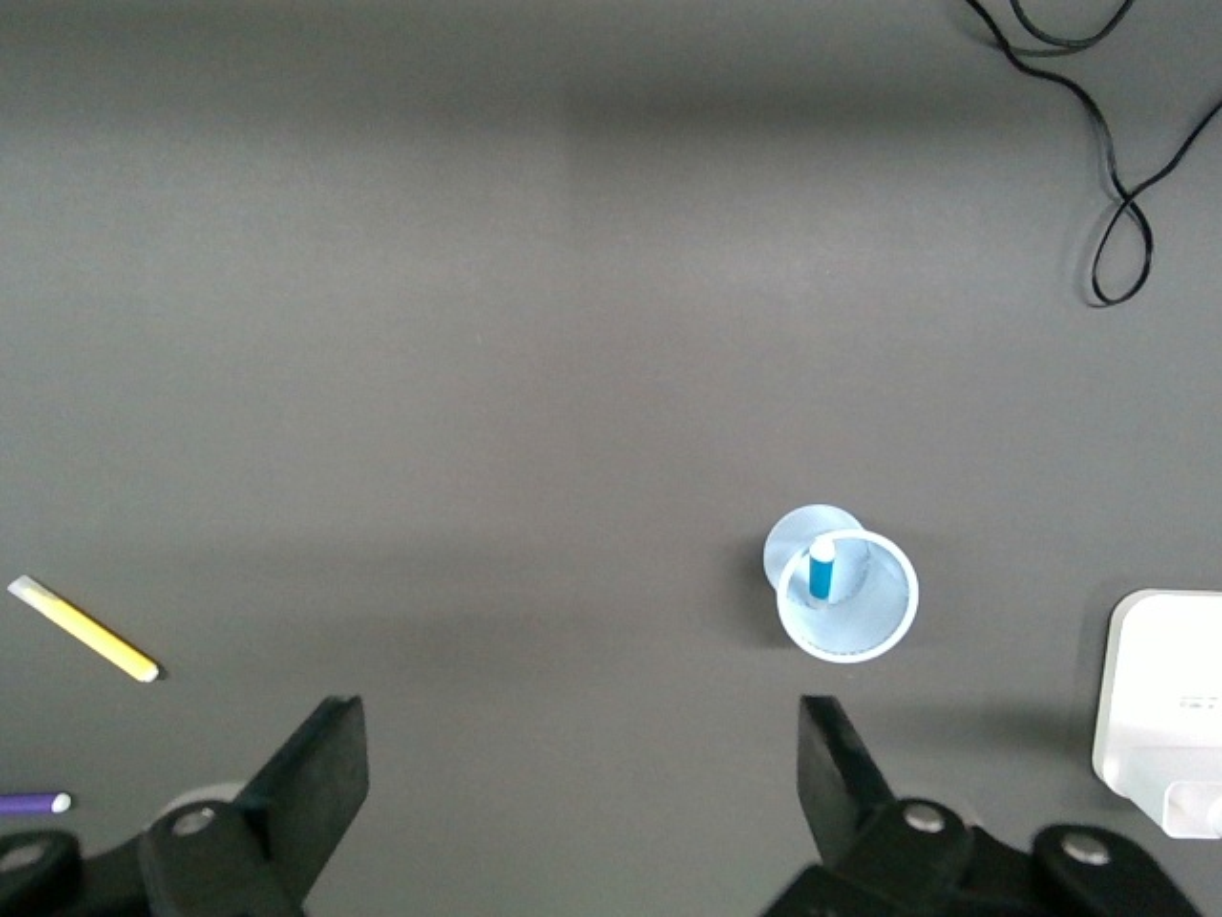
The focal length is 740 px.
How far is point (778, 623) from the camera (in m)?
0.582
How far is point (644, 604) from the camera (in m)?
0.583
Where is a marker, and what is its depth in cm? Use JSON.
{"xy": [23, 587], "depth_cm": 59.1}
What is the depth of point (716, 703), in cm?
59.4
